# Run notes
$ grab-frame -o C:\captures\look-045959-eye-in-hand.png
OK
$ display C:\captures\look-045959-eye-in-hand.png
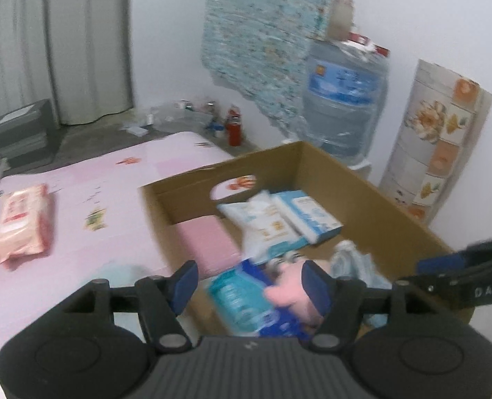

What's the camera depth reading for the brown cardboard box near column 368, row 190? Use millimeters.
Along the camera's viewing axis, the brown cardboard box near column 368, row 190 is 344 millimeters out.
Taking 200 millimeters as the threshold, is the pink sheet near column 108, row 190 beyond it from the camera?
yes
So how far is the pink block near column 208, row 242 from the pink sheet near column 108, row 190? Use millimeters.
The direct distance between the pink block near column 208, row 242 and the pink sheet near column 108, row 190 works out to 276 millimeters.
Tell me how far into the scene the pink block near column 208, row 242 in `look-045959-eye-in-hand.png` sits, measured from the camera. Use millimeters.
From where the picture was taken, the pink block near column 208, row 242 in `look-045959-eye-in-hand.png` is about 365 millimeters away.
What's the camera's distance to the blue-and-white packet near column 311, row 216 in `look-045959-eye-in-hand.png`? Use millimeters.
The blue-and-white packet near column 311, row 216 in `look-045959-eye-in-hand.png` is at a depth of 407 millimeters.
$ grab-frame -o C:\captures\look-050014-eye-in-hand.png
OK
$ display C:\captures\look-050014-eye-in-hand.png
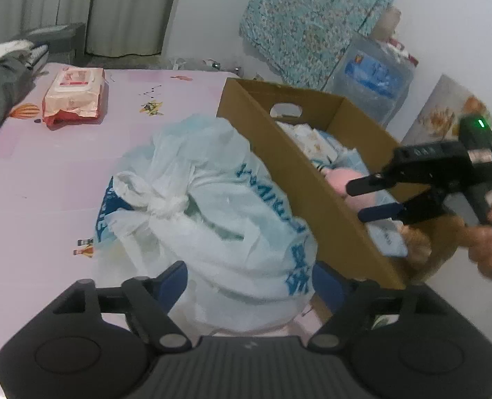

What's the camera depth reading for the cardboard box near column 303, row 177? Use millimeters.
The picture puts the cardboard box near column 303, row 177 at a depth of 256 millimeters.
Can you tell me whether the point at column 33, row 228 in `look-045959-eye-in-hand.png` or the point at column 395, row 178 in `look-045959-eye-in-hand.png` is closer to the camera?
Between the point at column 33, row 228 in `look-045959-eye-in-hand.png` and the point at column 395, row 178 in `look-045959-eye-in-hand.png`, the one that comes first in depth is the point at column 33, row 228 in `look-045959-eye-in-hand.png`.
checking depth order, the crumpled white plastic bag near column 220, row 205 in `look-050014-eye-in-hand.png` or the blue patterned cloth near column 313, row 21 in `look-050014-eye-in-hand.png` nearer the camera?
For the crumpled white plastic bag near column 220, row 205 in `look-050014-eye-in-hand.png` versus the blue patterned cloth near column 313, row 21 in `look-050014-eye-in-hand.png`, closer to the camera is the crumpled white plastic bag.
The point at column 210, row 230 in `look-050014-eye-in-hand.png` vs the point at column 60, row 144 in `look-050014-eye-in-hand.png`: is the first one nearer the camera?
yes
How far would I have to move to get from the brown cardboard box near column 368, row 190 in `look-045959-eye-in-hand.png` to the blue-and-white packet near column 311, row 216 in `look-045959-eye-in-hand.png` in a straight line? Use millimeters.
Taking depth into account, the brown cardboard box near column 368, row 190 in `look-045959-eye-in-hand.png` and the blue-and-white packet near column 311, row 216 in `look-045959-eye-in-hand.png` are 103 millimeters apart.
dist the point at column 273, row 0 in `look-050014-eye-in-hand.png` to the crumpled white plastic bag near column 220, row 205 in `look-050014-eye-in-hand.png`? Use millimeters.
The actual distance between the point at column 273, row 0 in `look-050014-eye-in-hand.png` and the crumpled white plastic bag near column 220, row 205 in `look-050014-eye-in-hand.png` is close to 1820 millimeters.
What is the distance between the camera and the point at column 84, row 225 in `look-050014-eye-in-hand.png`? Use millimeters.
The camera's distance to the point at column 84, row 225 in `look-050014-eye-in-hand.png` comes out to 253 millimeters.
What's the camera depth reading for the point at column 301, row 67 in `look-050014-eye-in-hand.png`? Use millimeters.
The estimated depth of the point at column 301, row 67 in `look-050014-eye-in-hand.png` from the camera is 1301 millimeters.
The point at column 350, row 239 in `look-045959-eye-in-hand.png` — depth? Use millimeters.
The distance between the lens and the point at column 350, row 239 in `look-045959-eye-in-hand.png` is 394 millimeters.
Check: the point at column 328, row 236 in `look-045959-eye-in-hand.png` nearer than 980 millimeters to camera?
yes
